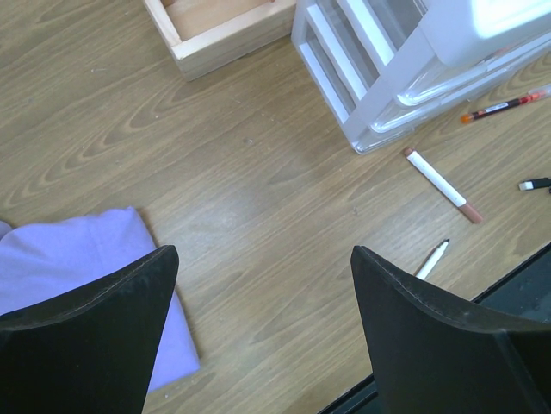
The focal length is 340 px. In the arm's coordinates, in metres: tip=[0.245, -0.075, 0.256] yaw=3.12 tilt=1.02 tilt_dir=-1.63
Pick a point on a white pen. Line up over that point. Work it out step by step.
White pen: at (436, 254)
Spot straight below the gripper: (260, 257)
Offset right in the image ≈ 0.205 m
Offset up in the image ≈ 0.002 m
Image right, in the arm's axes = (cos(yaw), sin(yaw)) = (cos(3.12), sin(3.12)) = (-1.000, 0.022)
Image up, in the arm's axes = (-sin(yaw), cos(yaw)) = (-0.022, -1.000)
Move = offset right · image right + offset up · image up = 0.205 · (-1.000, 0.022) + 0.002 · (-0.022, -1.000) = (-0.205, 0.003) m
Goal = tip + move = (0.245, -0.075) + (-0.205, 0.003) = (0.040, -0.072) m
Length of the move = √((-0.205)² + 0.003²) = 0.205 m
Lined up before the move (within 0.02 m)? 0.205 ≥ 0.02, so no
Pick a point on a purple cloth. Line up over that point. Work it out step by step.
Purple cloth: at (48, 259)
Spot straight below the gripper: (260, 257)
Offset right in the image ≈ -0.208 m
Offset up in the image ≈ -0.002 m
Image right, in the arm's axes = (cos(yaw), sin(yaw)) = (cos(3.12), sin(3.12)) = (-1.000, 0.022)
Image up, in the arm's axes = (-sin(yaw), cos(yaw)) = (-0.022, -1.000)
Move = offset right · image right + offset up · image up = -0.208 · (-1.000, 0.022) + (-0.002) · (-0.022, -1.000) = (0.208, -0.003) m
Goal = tip + move = (0.245, -0.075) + (0.208, -0.003) = (0.453, -0.078) m
Length of the move = √(0.208² + (-0.003)²) = 0.208 m
Lined up before the move (within 0.02 m)? 0.208 ≥ 0.02, so no
